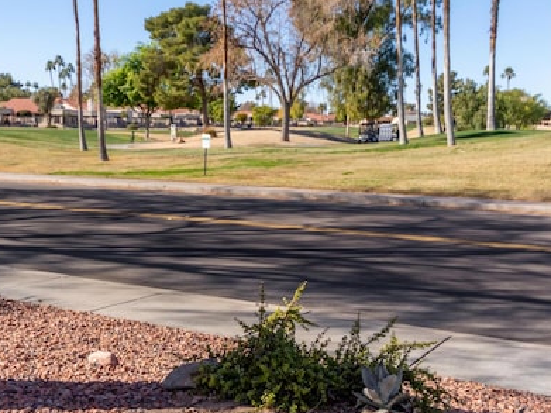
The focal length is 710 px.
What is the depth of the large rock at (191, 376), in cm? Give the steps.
Edges: (161, 384), (216, 360)
Actual size: about 34.6 cm
Size in pixels = sqrt((216 - 161)^2 + (384 - 360)^2) = 60 px
Distance from the camera = focal length * actual size / size in pixels = 710 * 34.6 / 60 = 409.4 cm
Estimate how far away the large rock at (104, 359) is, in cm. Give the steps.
Edges: (86, 359), (117, 359)
Actual size: about 20.3 cm
Size in pixels = 117 - 86 = 31 px
Distance from the camera = focal length * actual size / size in pixels = 710 * 20.3 / 31 = 464.9 cm
